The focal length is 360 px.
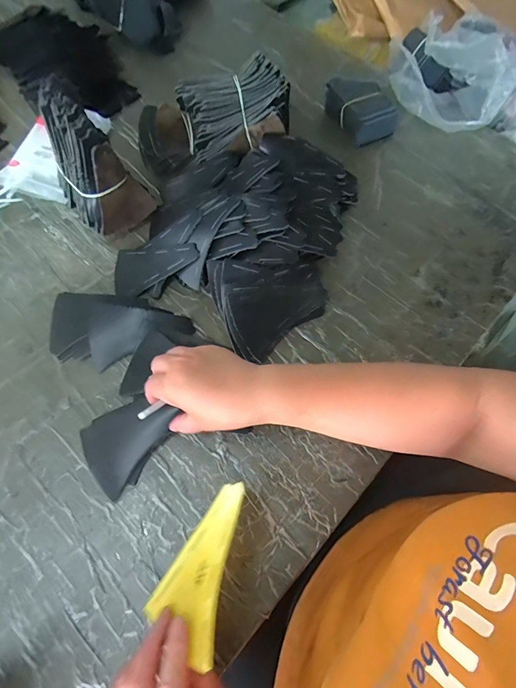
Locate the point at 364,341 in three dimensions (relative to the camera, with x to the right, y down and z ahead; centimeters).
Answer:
(13.2, -0.3, 44.8)

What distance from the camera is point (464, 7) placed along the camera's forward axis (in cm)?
66.8

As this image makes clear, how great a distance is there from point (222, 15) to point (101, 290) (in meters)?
0.666

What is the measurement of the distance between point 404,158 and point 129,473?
0.589 m

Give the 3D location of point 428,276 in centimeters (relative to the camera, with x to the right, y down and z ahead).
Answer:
(22.8, -9.1, 48.4)

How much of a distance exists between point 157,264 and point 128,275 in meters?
0.044

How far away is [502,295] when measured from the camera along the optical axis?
47.3 cm

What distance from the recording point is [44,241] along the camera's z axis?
19.76 inches

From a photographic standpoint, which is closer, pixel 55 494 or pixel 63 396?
pixel 55 494

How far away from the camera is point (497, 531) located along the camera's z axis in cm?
22.4

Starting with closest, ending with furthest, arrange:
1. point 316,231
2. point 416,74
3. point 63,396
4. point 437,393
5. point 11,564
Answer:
point 437,393 < point 11,564 < point 63,396 < point 316,231 < point 416,74

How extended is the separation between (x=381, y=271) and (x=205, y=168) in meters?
0.292

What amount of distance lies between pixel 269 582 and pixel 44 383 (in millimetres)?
327

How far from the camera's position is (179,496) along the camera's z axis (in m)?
0.377

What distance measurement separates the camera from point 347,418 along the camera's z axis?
1.080 ft

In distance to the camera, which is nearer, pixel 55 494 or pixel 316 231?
pixel 55 494

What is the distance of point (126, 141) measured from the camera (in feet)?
1.911

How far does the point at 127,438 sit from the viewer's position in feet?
1.313

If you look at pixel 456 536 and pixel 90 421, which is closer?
pixel 456 536

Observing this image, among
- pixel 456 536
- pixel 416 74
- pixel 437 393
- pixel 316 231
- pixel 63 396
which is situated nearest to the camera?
pixel 456 536

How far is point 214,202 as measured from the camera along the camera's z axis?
17.78 inches

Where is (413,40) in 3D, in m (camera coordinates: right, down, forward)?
(0.265, -0.518, 0.618)

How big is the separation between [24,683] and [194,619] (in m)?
0.179
